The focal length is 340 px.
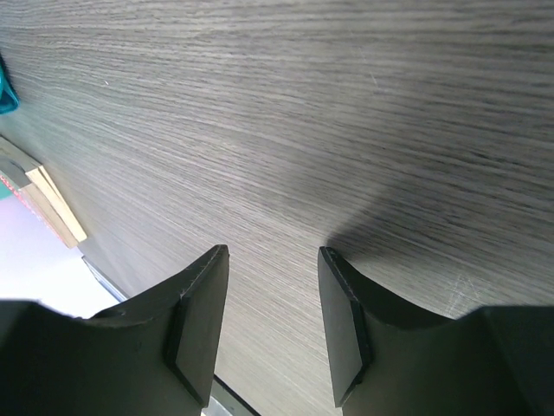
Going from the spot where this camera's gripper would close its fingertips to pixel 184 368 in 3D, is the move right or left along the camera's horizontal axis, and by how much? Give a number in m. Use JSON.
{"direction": "left", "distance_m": 0.020}

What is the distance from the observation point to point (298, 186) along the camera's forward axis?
140 mm

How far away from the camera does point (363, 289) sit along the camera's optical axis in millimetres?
92

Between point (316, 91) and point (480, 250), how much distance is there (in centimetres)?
7.0

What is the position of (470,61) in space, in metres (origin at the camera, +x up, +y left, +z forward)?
(0.033, -0.044, 0.076)

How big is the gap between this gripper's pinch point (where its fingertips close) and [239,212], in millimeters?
42

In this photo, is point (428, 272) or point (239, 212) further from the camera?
point (239, 212)

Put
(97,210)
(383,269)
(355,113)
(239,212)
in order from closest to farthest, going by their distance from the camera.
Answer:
(355,113) → (383,269) → (239,212) → (97,210)

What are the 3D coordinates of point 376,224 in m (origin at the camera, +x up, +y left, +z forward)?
(-0.006, -0.036, 0.123)

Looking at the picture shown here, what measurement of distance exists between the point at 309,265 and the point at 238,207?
0.048 meters

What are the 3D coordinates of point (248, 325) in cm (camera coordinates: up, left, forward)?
(-9.7, 2.4, 27.9)

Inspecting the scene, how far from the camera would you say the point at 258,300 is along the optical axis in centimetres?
23.5

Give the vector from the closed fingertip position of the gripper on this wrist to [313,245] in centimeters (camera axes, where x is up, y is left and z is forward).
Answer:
(0.1, -1.9, 0.6)

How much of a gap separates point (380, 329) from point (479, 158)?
5.5 cm

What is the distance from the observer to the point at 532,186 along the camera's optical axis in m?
0.082

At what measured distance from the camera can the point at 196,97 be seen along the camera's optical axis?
15.2cm

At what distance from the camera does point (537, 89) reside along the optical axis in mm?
71

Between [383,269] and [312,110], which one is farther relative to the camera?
[383,269]

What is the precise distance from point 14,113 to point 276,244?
0.421 metres

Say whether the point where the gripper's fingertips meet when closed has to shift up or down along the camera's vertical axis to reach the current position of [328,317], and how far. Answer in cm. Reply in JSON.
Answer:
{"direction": "down", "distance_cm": 2.0}

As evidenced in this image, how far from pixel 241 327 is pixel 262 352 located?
29 millimetres

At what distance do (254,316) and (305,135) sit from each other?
0.581ft

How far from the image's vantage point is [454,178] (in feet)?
0.307

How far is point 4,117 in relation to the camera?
0.466m

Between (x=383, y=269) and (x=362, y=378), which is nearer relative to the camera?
(x=362, y=378)

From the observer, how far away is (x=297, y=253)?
0.169 meters

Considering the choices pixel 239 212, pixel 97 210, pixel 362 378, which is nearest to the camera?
pixel 362 378
